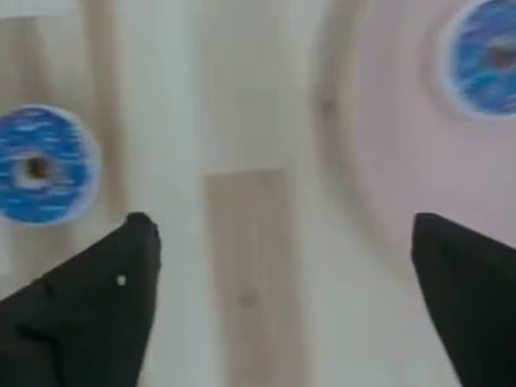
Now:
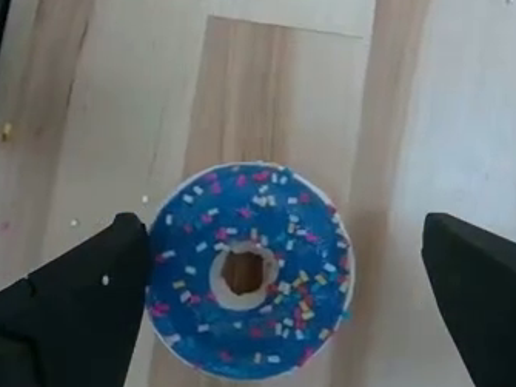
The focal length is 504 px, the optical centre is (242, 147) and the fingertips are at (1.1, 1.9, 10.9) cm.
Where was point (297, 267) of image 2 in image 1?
[56, 156]
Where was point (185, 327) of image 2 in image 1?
[5, 201]
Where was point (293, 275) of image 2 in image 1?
[55, 161]
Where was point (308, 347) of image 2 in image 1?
[73, 197]
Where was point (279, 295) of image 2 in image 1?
[50, 173]
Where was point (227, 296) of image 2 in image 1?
[26, 182]
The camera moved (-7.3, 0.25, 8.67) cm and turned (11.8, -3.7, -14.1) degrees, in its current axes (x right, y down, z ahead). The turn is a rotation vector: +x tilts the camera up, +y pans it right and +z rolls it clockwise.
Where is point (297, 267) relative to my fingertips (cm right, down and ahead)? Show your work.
Same point in image 1: (56, 156)
Lens distortion: small
Corrected for the turn = (56, 156) rotated by (-11.8, 3.7, 14.1) degrees = (80, 217)
Disparity in x = 80 − 297 = -217 px
Pixels from centre = 80 − 242 = -162 px
Depth = (focal length × move right − pixels from centre × move ahead) ÷ disparity = (504 × (-7.3) − (-162) × 8.67) ÷ (-217) = (-3679.2 − (-1404.54)) ÷ (-217) = -2274.66 ÷ (-217) = 10.5 cm
Right of the camera = (x − centre x) × depth ÷ focal length = (297 − 242) × 10.5 ÷ 504 = 1.1 cm
Down from the camera = (y − centre y) × depth ÷ focal length = (267 − 147) × 10.5 ÷ 504 = 2.5 cm
Offset = (right, down, depth) − fingertips = (1.1, 2.5, 10.5) − (1.1, 1.9, 10.9) = (0.0, 0.6, -0.4) cm
Would closing now pinch that exact spot? yes
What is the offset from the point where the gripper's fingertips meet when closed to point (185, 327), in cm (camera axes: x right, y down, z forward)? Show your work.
Same point in image 1: (5, 201)
Lens distortion: small
Corrected for the turn = (5, 201) rotated by (-11.8, 3.7, 14.1) degrees = (18, 249)
Disparity in x = 18 − 185 = -167 px
Pixels from centre = 18 − 242 = -224 px
Depth = (focal length × move right − pixels from centre × move ahead) ÷ disparity = (504 × (-7.3) − (-224) × 8.67) ÷ (-167) = (-3679.2 − (-1942.08)) ÷ (-167) = -1737.12 ÷ (-167) = 10.4 cm
Right of the camera = (x − centre x) × depth ÷ focal length = (185 − 242) × 10.4 ÷ 504 = -1.2 cm
Down from the camera = (y − centre y) × depth ÷ focal length = (327 − 147) × 10.4 ÷ 504 = 3.7 cm
Offset = (right, down, depth) − fingertips = (-1.2, 3.7, 10.4) − (1.1, 1.9, 10.9) = (-2.3, 1.8, -0.5) cm
Would closing now pinch that exact spot? maybe
